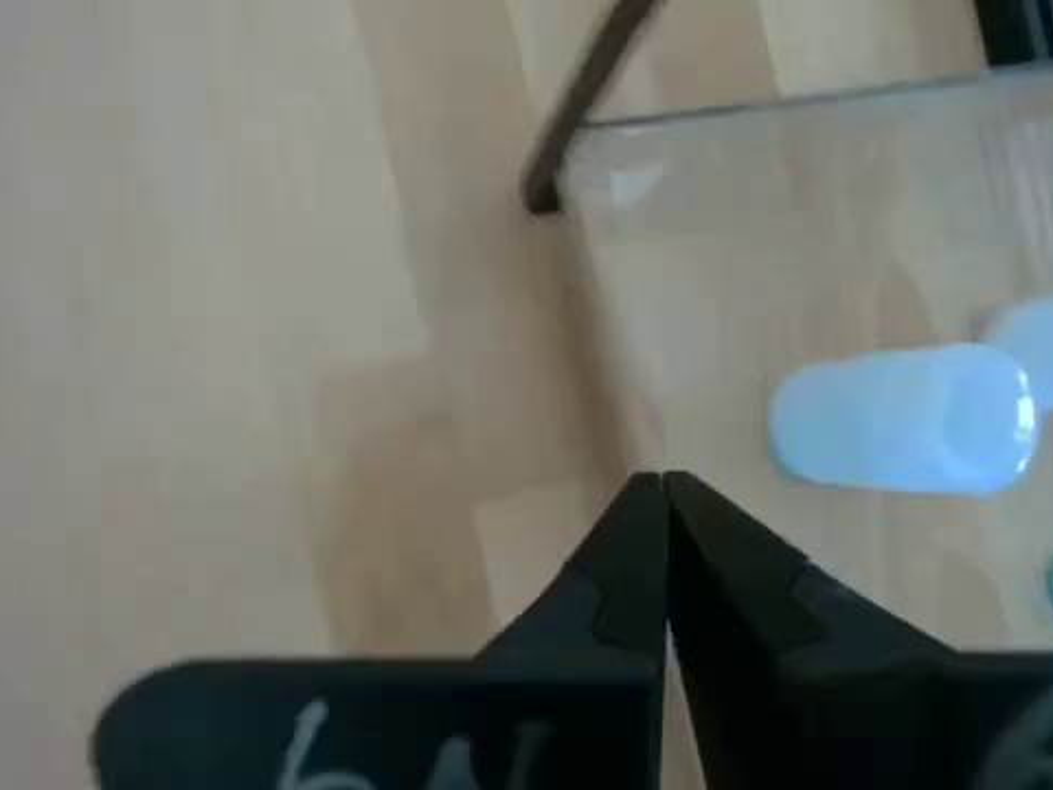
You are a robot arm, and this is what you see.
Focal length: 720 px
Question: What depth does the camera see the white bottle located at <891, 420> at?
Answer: I'd say 0.158 m.

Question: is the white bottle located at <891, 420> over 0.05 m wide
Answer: No.

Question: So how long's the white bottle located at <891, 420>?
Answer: I'd guess 0.065 m.

